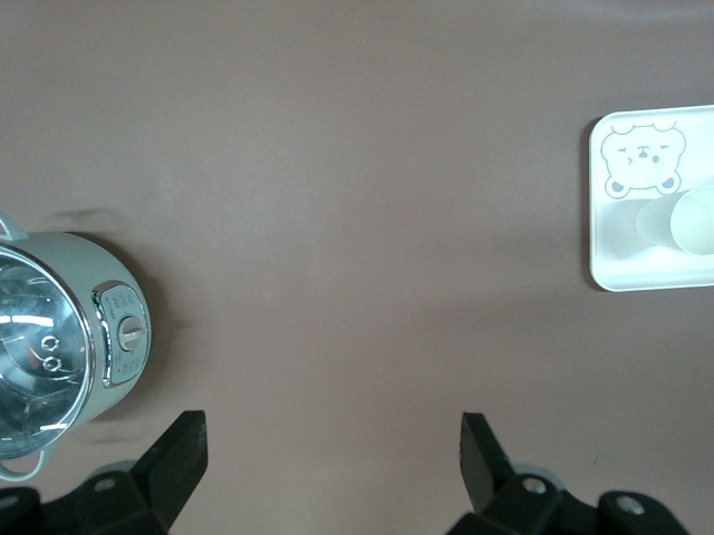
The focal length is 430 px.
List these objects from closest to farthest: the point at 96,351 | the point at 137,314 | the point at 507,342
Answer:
the point at 96,351, the point at 137,314, the point at 507,342

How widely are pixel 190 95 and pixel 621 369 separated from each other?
66.7 cm

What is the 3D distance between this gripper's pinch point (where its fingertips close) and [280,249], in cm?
42.4

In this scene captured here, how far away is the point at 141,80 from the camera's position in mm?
548

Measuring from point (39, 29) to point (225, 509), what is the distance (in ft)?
2.247

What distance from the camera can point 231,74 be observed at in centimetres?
54.4

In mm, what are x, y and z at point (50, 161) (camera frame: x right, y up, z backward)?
(-408, 147, -564)

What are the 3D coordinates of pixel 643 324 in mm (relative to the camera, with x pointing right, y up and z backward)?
(370, -69, -561)

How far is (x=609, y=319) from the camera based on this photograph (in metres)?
0.562

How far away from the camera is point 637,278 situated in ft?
1.803

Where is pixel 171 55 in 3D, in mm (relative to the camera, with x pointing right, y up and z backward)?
(-240, 276, -544)

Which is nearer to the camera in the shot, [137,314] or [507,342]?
[137,314]

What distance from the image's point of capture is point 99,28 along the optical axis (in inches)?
21.38

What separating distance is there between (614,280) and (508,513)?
1.777 feet

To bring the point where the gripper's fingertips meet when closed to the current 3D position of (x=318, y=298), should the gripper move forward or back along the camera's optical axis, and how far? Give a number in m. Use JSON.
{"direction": "forward", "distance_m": 0.408}

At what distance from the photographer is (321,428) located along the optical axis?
0.592 metres

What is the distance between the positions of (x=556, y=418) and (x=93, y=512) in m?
0.598

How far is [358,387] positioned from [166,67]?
0.484 metres

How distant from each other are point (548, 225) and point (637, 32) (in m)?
0.253

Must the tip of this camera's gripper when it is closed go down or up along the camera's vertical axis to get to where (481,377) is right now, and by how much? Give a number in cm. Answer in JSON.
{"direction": "down", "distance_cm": 7.8}

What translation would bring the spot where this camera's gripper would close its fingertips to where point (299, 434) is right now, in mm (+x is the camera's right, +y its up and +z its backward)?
(-74, -161, -430)

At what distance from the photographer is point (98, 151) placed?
560 mm

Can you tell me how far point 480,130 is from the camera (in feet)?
1.776

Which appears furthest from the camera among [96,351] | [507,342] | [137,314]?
[507,342]

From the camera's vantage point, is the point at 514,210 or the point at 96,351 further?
the point at 514,210

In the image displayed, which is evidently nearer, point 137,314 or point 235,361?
point 137,314

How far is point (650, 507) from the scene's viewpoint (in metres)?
0.093
